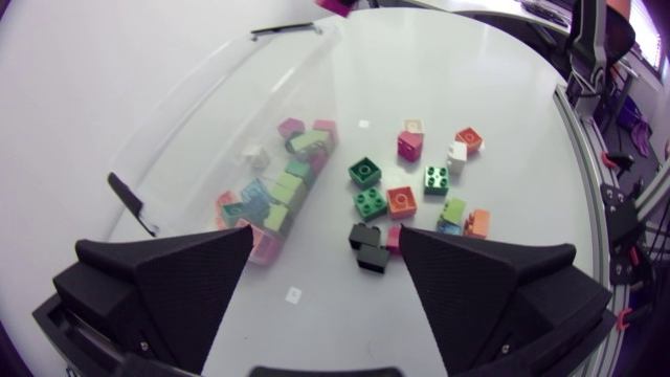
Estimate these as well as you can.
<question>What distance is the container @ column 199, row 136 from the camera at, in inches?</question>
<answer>From where the picture was taken, the container @ column 199, row 136 is about 11.7 in away.</answer>
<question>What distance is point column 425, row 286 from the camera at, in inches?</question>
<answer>From where the picture was taken, point column 425, row 286 is about 3.2 in away.</answer>
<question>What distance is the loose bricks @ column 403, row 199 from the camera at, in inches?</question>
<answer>From where the picture was taken, the loose bricks @ column 403, row 199 is about 10.8 in away.</answer>
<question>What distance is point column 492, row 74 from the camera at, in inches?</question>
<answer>From where the picture was taken, point column 492, row 74 is about 16.3 in away.</answer>
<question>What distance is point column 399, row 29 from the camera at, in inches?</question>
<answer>From where the picture was taken, point column 399, row 29 is about 24.4 in away.</answer>
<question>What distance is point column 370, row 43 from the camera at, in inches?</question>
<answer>From where the picture was taken, point column 370, row 43 is about 22.9 in away.</answer>
